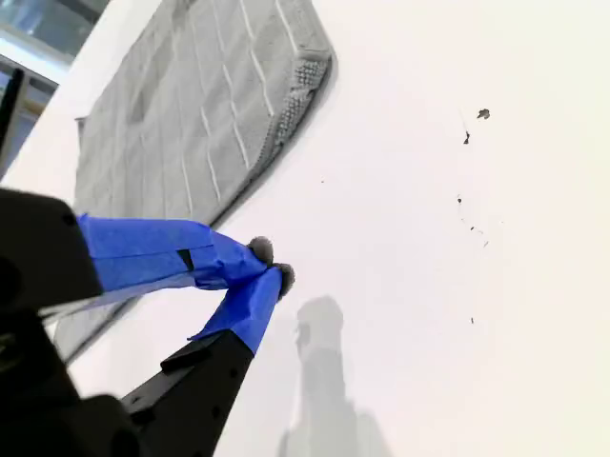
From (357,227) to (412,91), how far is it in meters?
0.058

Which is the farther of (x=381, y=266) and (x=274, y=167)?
(x=274, y=167)

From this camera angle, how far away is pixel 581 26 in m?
0.129

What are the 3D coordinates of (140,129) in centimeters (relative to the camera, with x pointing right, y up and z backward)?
(-15.2, 8.9, -39.1)

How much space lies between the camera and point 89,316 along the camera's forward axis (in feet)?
1.019

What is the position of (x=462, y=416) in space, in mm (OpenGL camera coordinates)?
(43, -52, -120)

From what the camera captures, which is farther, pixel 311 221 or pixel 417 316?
pixel 311 221

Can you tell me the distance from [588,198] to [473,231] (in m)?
0.032

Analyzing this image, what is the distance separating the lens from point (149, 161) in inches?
13.68

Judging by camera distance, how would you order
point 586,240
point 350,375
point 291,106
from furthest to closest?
1. point 291,106
2. point 350,375
3. point 586,240

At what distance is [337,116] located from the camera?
199 millimetres

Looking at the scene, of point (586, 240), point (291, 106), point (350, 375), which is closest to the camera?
point (586, 240)

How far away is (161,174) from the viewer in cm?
31.9

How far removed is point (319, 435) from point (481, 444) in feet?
0.187

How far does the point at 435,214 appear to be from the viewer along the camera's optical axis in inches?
5.75

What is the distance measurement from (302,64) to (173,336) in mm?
160

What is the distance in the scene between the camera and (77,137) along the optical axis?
0.587m

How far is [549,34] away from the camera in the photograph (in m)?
0.136

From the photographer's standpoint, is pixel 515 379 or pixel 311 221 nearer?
pixel 515 379

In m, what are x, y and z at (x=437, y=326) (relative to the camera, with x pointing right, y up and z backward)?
(0.040, -0.030, -0.133)

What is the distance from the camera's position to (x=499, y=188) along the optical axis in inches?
5.23

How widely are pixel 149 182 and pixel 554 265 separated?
0.953 ft

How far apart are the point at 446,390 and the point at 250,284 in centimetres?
6.5
